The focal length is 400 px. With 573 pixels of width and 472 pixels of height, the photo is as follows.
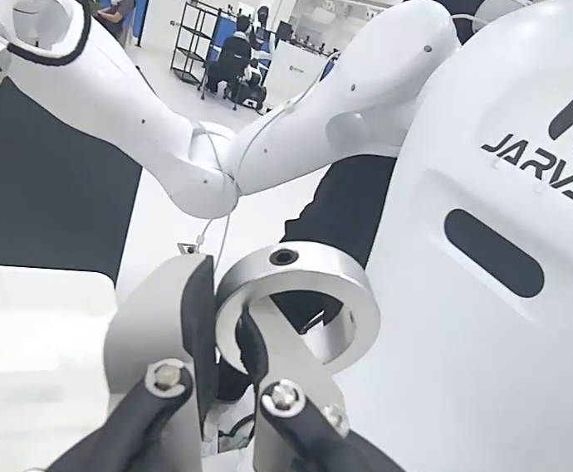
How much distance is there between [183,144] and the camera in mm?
530

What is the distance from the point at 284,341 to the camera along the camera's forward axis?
4.28 inches

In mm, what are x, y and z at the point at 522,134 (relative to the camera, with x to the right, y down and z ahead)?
(120, -51, 227)

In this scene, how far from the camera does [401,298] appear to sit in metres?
0.300

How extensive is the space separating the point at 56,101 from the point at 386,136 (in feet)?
1.176

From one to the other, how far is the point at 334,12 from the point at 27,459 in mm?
7300

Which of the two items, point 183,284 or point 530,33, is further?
point 530,33

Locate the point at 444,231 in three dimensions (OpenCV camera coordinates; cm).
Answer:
(10.1, -0.2, 27.3)

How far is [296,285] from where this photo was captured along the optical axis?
0.410 ft

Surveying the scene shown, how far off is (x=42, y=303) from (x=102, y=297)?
0.304ft

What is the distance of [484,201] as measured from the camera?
0.780ft

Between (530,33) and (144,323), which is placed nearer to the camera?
(144,323)

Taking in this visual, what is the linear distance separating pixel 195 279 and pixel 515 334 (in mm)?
199

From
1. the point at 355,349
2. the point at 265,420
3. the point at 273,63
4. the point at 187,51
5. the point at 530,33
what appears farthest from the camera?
the point at 273,63

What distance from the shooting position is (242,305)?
0.124 metres

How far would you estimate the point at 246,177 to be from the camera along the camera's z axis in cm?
54.2

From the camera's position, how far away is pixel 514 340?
0.757ft
